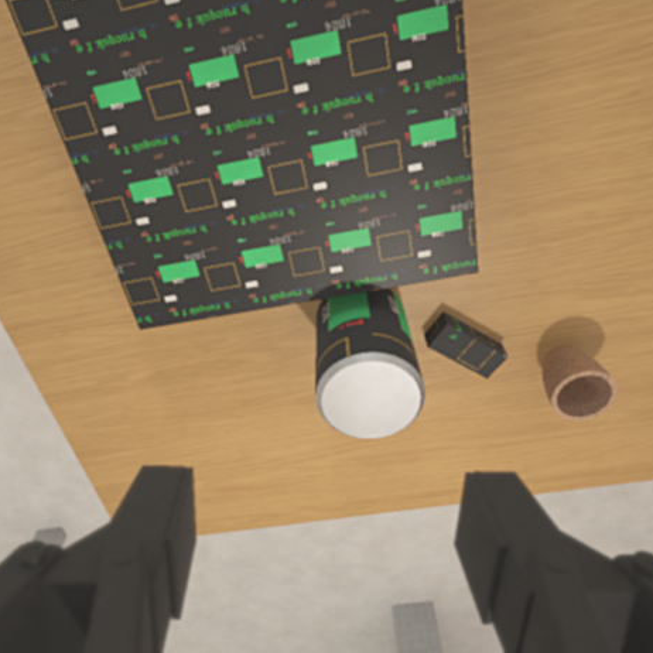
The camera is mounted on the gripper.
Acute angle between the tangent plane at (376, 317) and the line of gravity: 0°
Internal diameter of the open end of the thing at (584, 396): 4 cm
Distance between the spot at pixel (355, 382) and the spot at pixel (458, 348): 13 cm
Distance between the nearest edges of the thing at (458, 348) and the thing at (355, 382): 2 cm
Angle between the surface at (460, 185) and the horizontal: 0°
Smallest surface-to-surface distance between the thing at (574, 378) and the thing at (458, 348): 3 cm
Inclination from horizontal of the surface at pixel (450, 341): 0°
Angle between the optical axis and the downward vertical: 32°
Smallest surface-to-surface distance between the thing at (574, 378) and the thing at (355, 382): 12 cm
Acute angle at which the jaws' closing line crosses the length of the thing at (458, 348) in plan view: 29°
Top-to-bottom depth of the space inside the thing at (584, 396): 5 cm
